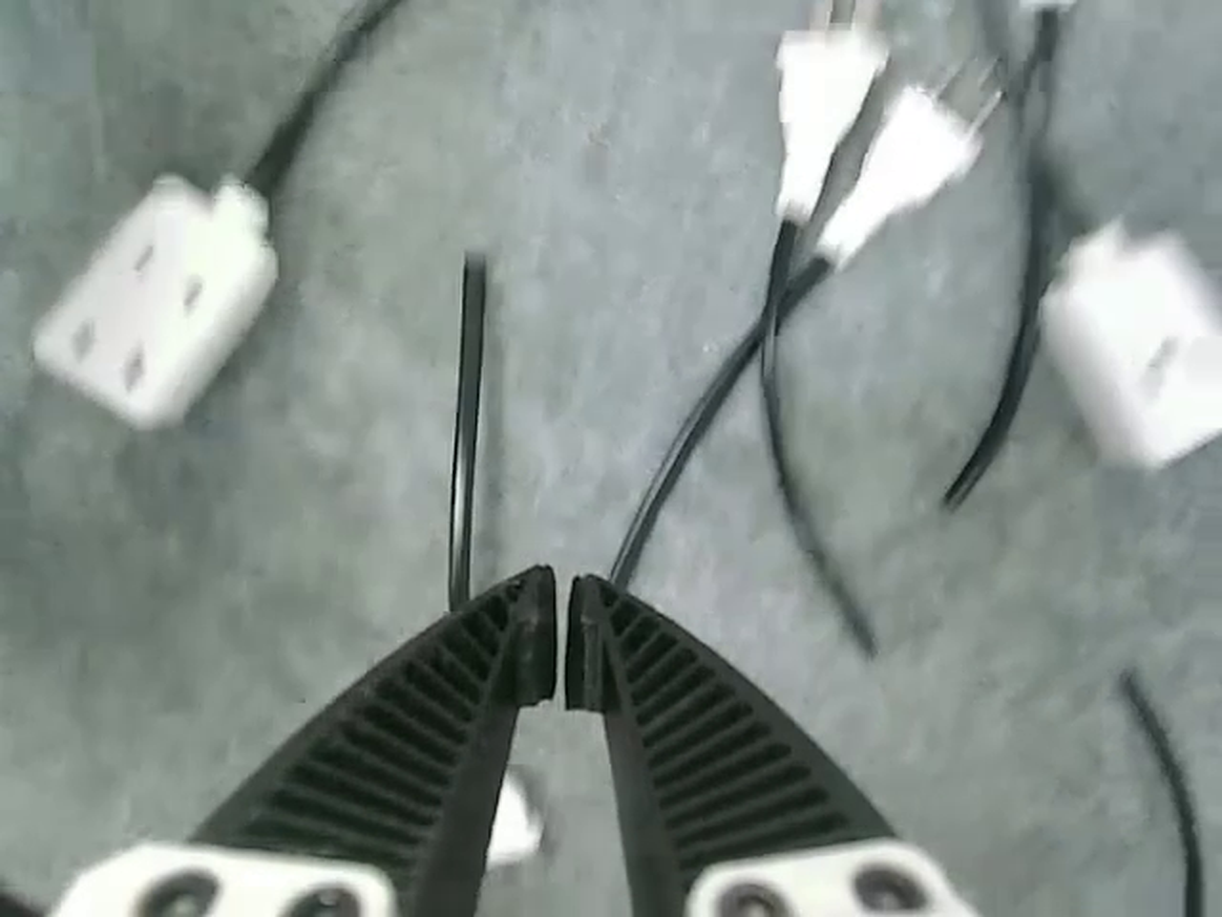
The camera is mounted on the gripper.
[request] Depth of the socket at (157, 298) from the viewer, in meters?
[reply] 0.202 meters
